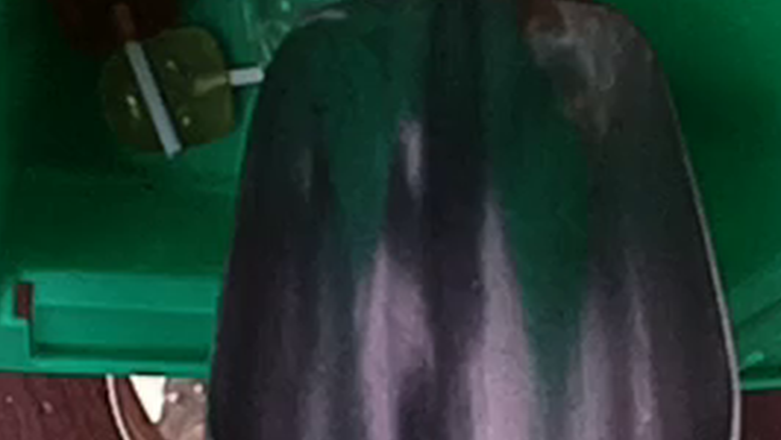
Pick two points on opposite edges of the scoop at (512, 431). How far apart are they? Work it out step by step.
Real size ≈ 5.7 cm
Edges: (209, 431), (735, 431)
Size in pixels = 735 − 209 = 526 px
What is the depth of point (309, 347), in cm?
9.9
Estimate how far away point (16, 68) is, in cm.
11.9
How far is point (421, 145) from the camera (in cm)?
10.4
